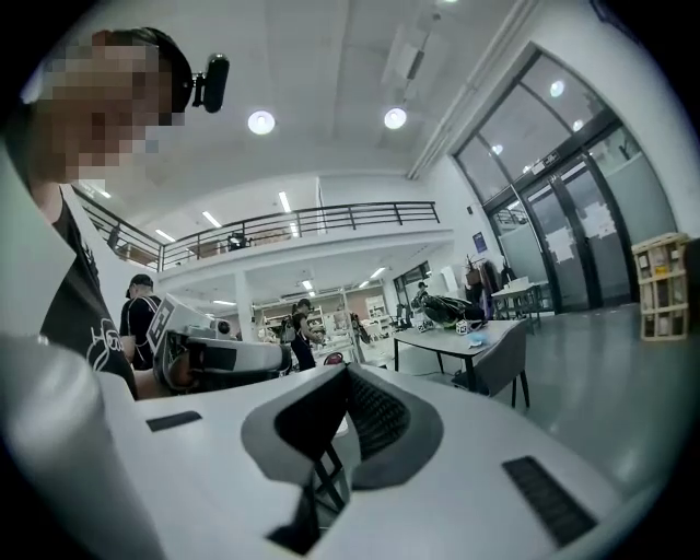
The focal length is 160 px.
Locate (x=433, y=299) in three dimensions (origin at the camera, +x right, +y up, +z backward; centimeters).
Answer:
(75.5, -13.2, -136.5)

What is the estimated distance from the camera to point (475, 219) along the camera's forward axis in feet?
10.574

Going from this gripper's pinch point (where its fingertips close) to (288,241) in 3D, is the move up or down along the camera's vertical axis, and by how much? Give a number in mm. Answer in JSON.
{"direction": "up", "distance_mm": 961}

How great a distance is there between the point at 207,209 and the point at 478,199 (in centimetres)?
809.0

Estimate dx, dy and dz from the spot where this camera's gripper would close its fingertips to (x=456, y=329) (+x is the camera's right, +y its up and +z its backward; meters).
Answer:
(0.854, -0.302, -1.029)

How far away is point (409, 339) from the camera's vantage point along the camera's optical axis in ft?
4.883

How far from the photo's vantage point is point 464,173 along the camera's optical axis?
333.4 cm

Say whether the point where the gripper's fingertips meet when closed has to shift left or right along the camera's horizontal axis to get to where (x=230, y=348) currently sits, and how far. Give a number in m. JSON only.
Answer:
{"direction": "left", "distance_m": 0.099}

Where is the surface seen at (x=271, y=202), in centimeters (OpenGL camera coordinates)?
(-266.8, 285.3, -516.6)

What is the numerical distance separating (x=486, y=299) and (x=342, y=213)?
3.837m

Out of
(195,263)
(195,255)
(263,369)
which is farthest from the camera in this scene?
(195,255)

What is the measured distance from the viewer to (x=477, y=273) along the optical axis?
3064mm

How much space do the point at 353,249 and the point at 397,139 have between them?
12.310ft

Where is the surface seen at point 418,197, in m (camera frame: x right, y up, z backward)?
(2.105, 2.606, -4.418)

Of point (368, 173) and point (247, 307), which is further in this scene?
point (368, 173)

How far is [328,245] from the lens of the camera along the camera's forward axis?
138.33 inches

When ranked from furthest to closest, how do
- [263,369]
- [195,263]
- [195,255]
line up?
[195,255], [195,263], [263,369]

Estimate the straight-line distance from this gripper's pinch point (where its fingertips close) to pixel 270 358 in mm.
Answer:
66

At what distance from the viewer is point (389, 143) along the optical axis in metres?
4.000

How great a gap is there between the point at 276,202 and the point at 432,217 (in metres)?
5.157

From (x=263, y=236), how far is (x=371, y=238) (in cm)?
253.2

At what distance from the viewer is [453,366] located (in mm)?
1921

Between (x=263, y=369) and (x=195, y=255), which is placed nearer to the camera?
(x=263, y=369)

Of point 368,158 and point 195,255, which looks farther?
point 368,158

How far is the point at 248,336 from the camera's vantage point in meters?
2.862

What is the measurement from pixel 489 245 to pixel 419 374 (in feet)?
10.506

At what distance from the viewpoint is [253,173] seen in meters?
3.585
